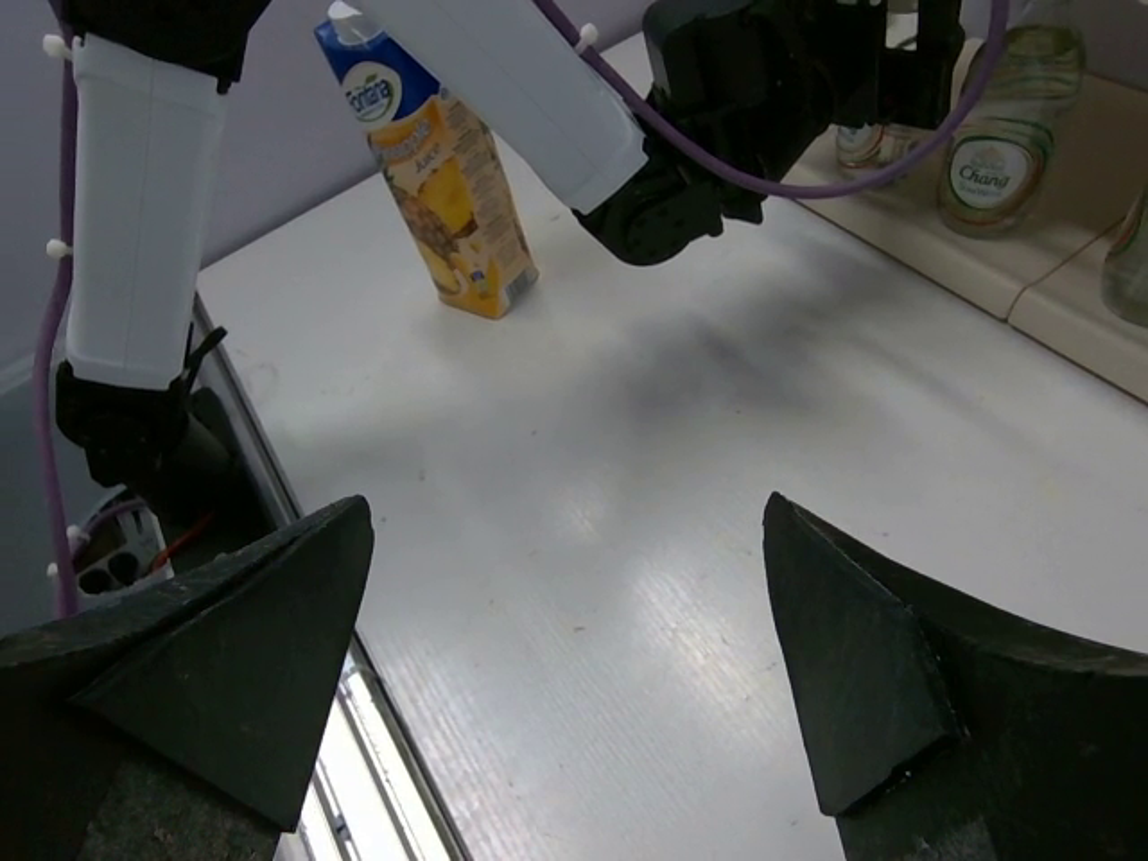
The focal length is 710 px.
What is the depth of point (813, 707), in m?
0.11
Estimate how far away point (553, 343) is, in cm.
54.8
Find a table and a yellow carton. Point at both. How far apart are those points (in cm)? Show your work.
Table: pixel (565, 682), depth ~ 39.0 cm
Yellow carton: pixel (440, 200), depth ~ 48.9 cm
Gap across the image ~ 31.3 cm
Depth gap = 48.9 - 39.0 = 9.9 cm
Straight-line distance = sqrt(gap across the image**2 + depth gap**2) = sqrt(31.3**2 + 9.9**2) = 32.8 cm
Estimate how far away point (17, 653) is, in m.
0.07
